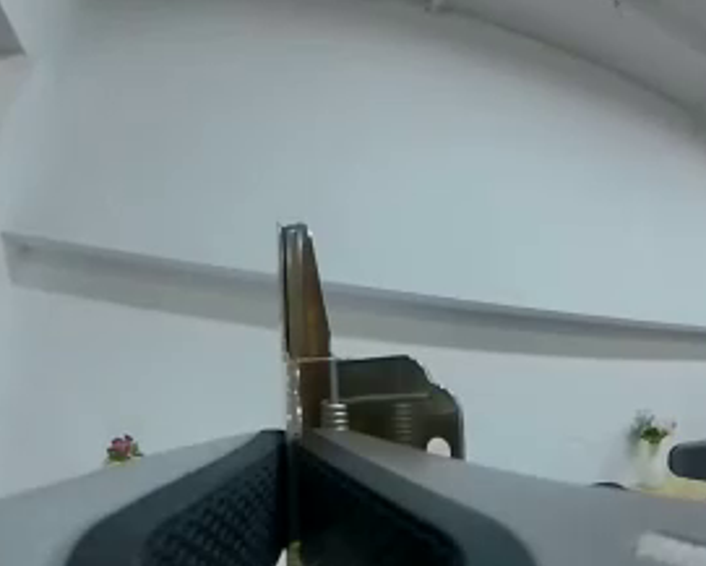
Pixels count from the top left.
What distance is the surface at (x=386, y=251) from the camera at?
I'd say 1.39 metres.

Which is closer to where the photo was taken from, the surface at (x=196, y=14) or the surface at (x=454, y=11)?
The surface at (x=196, y=14) is in front.

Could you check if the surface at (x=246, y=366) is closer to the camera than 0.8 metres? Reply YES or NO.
NO

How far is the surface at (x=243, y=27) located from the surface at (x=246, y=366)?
It's about 1.47 metres.

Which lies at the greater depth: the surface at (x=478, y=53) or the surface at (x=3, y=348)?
The surface at (x=478, y=53).

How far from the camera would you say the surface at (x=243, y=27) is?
It's 1.51 metres away.

